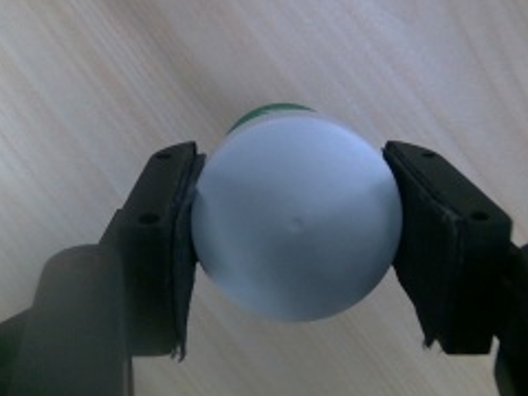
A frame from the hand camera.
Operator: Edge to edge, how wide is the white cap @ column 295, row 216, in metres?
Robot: Looks like 0.038 metres.
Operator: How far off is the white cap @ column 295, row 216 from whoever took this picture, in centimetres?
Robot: 8.6 centimetres, roughly.
